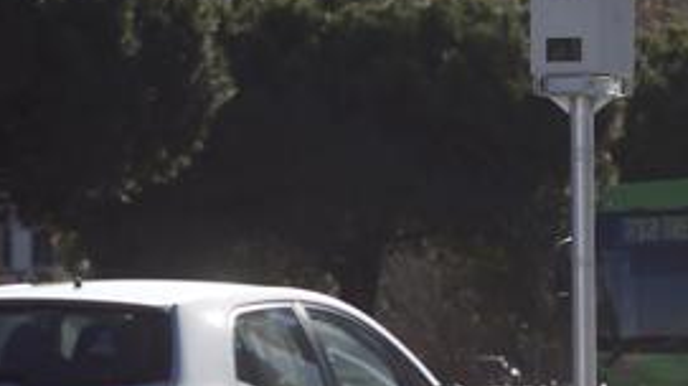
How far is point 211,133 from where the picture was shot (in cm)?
5852

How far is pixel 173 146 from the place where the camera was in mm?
53245

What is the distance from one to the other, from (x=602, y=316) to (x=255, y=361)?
970 inches

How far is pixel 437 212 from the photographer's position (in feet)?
194

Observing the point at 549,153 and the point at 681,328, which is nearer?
the point at 681,328

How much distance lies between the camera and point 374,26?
2387 inches

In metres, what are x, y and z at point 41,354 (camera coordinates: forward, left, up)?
(13.56, 1.16, -0.62)

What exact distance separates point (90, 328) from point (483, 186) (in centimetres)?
4648

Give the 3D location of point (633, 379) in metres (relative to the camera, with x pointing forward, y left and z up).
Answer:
(38.01, -3.13, -2.02)

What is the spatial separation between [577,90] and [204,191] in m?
32.2

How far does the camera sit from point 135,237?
190ft

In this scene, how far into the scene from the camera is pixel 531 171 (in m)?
60.3

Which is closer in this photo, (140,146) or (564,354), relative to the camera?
(140,146)

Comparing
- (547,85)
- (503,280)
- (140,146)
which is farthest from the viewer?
(503,280)

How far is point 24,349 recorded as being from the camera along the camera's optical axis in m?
13.6

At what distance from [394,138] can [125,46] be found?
8.34 m

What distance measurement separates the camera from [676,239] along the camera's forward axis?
125 feet

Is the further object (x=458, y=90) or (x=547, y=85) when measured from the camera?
(x=458, y=90)

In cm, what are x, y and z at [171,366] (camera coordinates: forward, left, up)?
(1342, 66, -66)

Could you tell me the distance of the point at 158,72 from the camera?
53049mm

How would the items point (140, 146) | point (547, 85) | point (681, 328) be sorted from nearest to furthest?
point (547, 85), point (681, 328), point (140, 146)

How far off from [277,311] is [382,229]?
45221 millimetres

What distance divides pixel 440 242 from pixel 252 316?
47.3m
